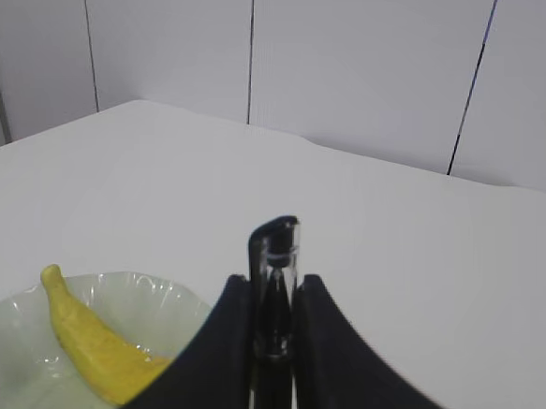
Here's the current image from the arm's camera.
farther from lens, the point at (100, 83) or the point at (432, 154) - the point at (100, 83)
depth reading for the point at (302, 87) - 88 cm
line length the point at (432, 154) to the point at (149, 305) - 60 cm
camera range to the point at (258, 221) - 63 cm
depth reading for the point at (66, 268) - 52 cm
the point at (523, 145) depth value - 75 cm
distance from camera to the point at (149, 305) - 42 cm
